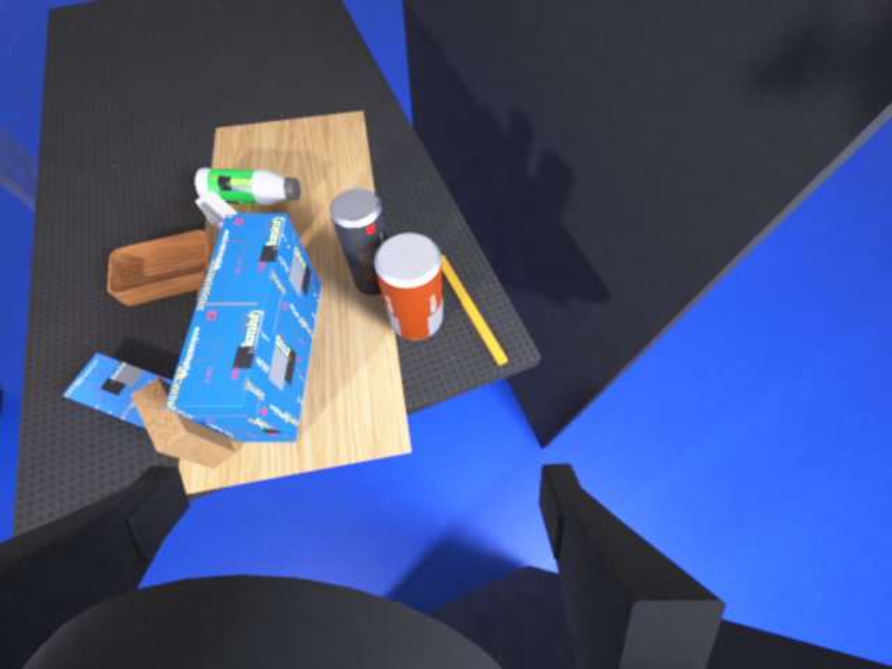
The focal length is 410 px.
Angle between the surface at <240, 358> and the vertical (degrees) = 90 deg
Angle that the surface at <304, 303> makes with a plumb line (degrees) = 0 deg
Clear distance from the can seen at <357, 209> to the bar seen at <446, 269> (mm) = 58 mm
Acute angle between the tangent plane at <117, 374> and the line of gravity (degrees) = 90 deg
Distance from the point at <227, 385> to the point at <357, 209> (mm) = 205 mm
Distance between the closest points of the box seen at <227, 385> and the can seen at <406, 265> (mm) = 92 mm
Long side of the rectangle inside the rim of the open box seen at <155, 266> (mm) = 115 mm
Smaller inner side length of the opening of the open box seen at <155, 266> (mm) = 68 mm
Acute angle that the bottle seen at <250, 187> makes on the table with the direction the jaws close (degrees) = 3 deg
